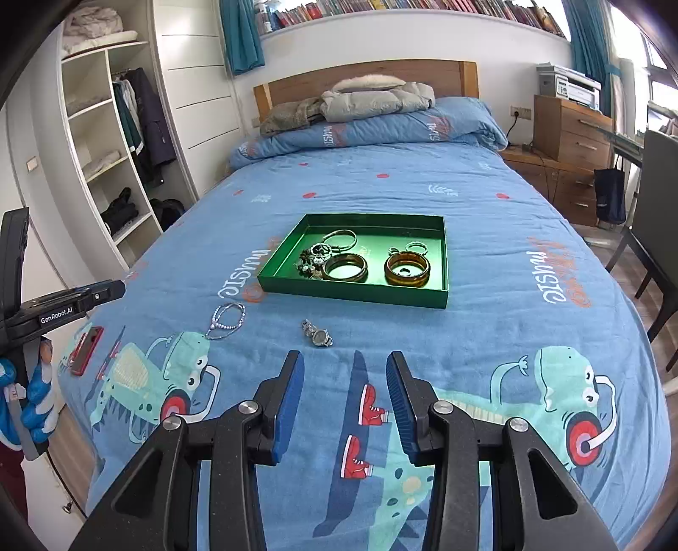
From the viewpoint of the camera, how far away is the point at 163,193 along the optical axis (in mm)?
1391

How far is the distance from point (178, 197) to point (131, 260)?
553 millimetres

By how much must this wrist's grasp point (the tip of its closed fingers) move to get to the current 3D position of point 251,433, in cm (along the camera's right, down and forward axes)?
(-2.9, 0.7, -6.3)

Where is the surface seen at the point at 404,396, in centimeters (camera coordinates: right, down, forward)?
(2.0, 3.7, 8.3)

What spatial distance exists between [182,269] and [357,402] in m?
0.54

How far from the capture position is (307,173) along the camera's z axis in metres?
0.94

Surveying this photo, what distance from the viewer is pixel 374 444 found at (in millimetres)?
237

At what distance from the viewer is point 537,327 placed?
0.29m

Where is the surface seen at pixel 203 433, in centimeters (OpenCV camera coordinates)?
(-4.5, 4.6, 6.4)

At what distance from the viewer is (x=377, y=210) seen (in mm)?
610

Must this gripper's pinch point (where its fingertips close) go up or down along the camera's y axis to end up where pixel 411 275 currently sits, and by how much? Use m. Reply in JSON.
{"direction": "up", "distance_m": 0.058}

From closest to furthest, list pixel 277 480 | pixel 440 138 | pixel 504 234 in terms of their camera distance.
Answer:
1. pixel 277 480
2. pixel 504 234
3. pixel 440 138

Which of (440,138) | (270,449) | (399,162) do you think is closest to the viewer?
(270,449)

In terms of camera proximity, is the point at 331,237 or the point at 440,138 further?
the point at 440,138

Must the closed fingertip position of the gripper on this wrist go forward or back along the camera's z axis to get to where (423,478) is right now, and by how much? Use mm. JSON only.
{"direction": "forward", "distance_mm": 70}

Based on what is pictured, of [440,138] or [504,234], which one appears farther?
[440,138]

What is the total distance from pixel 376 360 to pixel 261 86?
2.03 meters

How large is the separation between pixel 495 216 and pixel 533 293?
26.8cm

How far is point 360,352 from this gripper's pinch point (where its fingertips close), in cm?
19.6

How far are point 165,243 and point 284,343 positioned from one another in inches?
27.64

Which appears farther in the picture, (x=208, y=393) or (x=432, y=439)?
(x=208, y=393)

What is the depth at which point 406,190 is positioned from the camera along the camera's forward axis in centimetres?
68.3

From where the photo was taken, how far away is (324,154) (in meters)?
1.17

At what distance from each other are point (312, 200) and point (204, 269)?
0.35m

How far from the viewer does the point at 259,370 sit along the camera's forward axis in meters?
0.33

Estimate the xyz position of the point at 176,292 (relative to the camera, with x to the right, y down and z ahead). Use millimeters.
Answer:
(-374, 6, 491)

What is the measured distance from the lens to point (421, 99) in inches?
41.60
